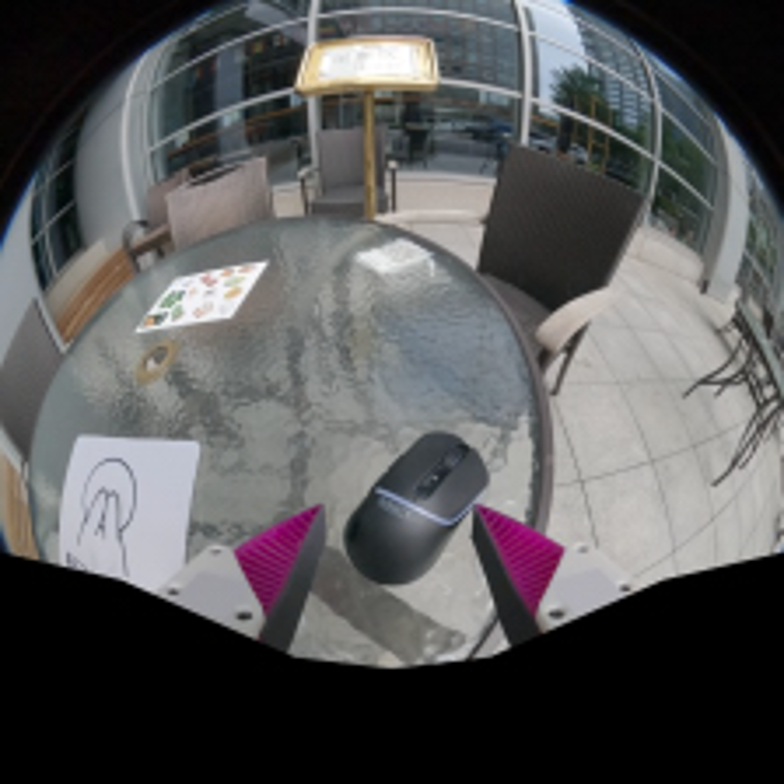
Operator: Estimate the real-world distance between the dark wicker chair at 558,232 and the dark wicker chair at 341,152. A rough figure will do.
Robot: Roughly 73 inches.
